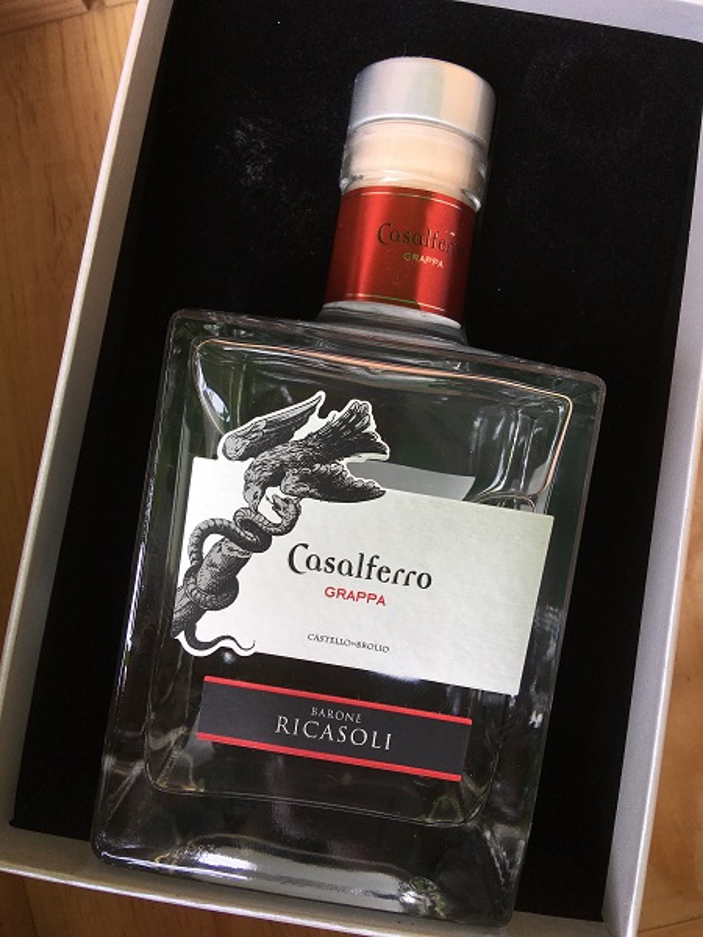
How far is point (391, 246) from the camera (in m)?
0.19
